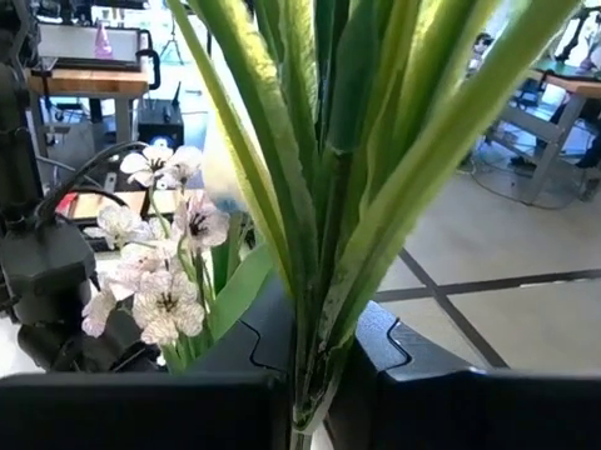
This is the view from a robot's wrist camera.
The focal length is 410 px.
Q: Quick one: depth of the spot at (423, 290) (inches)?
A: 76.8 inches.
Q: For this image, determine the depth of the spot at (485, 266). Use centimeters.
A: Somewhere near 220.2 centimeters.
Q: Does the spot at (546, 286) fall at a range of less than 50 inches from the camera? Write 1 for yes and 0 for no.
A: 0
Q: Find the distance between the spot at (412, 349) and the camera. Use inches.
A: Approximately 2.6 inches.
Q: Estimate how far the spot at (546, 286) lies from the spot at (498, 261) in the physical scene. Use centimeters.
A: Straight line: 24.6 centimeters.
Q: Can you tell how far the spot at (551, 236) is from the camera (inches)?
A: Estimated at 101.1 inches.
